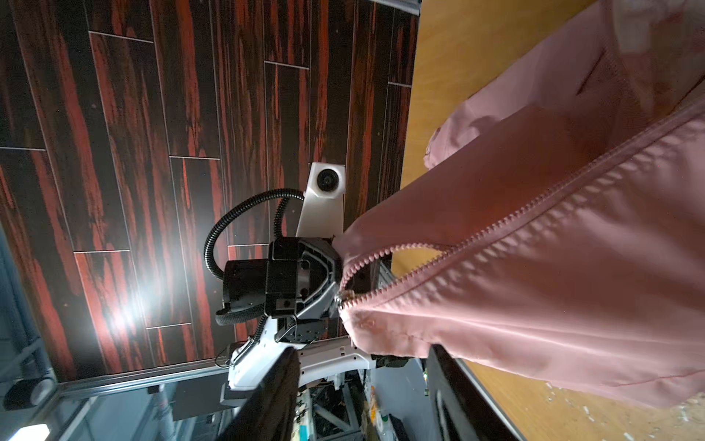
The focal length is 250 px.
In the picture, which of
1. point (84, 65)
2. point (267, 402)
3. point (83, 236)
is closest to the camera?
point (267, 402)

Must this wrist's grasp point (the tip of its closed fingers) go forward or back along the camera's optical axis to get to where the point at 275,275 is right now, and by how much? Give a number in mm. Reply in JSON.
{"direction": "forward", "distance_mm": 130}

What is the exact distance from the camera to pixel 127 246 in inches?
24.88

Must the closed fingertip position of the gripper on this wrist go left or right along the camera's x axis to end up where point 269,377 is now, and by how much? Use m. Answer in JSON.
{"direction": "left", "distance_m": 0.028}

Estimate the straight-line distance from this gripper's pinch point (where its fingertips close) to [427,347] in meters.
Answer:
0.100

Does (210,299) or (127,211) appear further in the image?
(210,299)

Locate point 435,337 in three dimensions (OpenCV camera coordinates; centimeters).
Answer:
(5.5, 8.1, 17.9)

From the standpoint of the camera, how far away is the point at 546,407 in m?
0.337

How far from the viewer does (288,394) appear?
84mm

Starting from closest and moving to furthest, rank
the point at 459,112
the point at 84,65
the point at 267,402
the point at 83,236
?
the point at 267,402 → the point at 459,112 → the point at 84,65 → the point at 83,236

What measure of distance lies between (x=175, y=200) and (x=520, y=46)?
0.789 metres

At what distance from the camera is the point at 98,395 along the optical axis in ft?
2.311

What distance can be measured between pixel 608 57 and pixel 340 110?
56.6cm

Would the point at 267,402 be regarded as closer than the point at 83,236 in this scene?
Yes

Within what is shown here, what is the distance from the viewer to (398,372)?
745 mm

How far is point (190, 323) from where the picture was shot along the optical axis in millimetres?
737

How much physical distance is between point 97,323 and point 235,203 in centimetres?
47.6

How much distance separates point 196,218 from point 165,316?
0.294 m

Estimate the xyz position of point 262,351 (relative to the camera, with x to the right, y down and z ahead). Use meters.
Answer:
(-0.138, 0.177, 0.349)

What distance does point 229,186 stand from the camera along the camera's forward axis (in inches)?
26.13

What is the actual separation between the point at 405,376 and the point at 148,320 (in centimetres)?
74.7

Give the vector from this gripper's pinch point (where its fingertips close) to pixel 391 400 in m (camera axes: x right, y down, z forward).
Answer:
(0.106, 0.502, 0.704)

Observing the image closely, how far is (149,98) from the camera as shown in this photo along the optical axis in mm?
565

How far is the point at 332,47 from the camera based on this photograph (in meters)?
0.649

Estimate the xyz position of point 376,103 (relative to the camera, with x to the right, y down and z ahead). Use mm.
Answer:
(50, -316, 723)

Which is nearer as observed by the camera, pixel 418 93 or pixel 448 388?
pixel 448 388

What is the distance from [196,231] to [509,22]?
0.800 metres
